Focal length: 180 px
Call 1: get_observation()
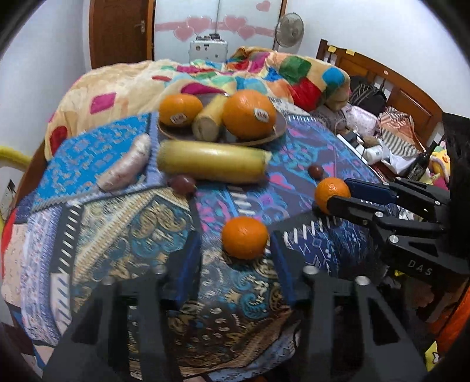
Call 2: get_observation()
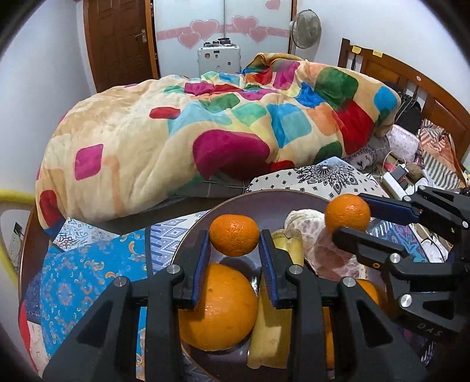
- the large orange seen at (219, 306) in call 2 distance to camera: 8.7 cm.
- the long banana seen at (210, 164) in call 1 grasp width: 3.7 cm.
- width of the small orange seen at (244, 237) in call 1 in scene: 3.2 cm.
